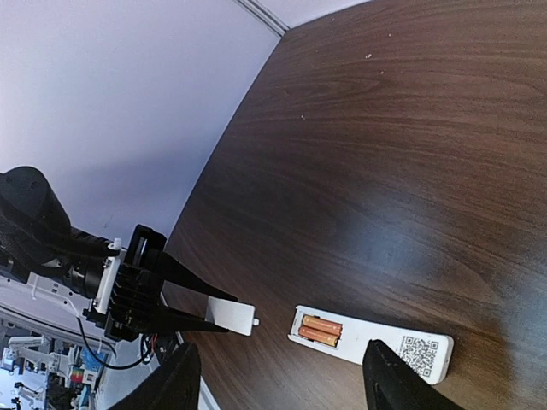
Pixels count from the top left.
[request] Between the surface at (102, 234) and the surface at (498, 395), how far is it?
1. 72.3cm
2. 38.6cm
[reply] 1.
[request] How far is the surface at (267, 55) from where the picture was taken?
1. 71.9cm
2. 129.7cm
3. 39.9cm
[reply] 1.
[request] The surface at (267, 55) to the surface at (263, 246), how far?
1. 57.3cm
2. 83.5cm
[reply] 1.
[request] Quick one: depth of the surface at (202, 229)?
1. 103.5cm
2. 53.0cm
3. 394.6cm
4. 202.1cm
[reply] 2.
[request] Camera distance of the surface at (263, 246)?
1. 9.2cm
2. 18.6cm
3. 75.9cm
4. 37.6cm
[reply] 4.
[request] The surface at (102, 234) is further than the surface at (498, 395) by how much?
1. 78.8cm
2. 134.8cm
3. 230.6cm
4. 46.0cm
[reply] 4.
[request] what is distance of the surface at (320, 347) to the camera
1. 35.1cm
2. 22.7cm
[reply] 2.
